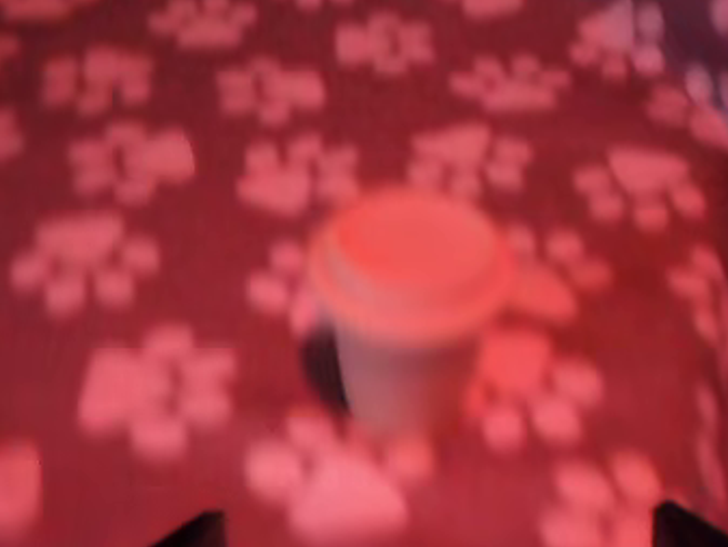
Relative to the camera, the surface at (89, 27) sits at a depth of 12.1 inches.
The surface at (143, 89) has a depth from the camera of 11.1 inches.
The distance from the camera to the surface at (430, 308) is 6.4 inches.
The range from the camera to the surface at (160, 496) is 7.0 inches.
